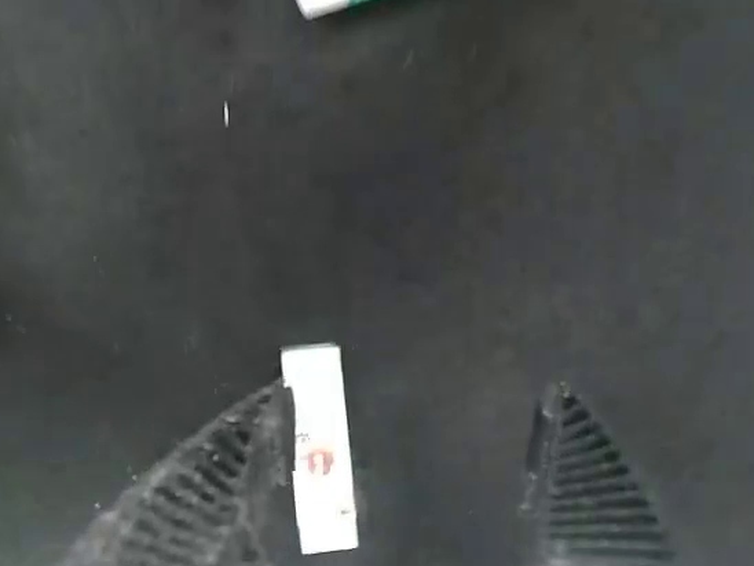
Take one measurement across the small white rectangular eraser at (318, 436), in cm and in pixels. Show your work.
Physical size ≈ 6.4 cm
Opposite edges: (310, 346), (329, 551)
Size in the image = √((329 − 310)² + (551 − 346)²) = 206 px
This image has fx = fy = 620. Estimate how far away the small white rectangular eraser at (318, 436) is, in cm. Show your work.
Distance = focal length × physical size ÷ size in the image = 620 × 6.4 ÷ 206 = 19.3 cm
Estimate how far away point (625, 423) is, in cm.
21.0
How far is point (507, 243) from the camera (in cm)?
20.2
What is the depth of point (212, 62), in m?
0.187
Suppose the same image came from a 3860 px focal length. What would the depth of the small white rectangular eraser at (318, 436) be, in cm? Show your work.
Distance = focal length × physical size ÷ size in the image = 3860 × 6.4 ÷ 206 = 119.9 cm
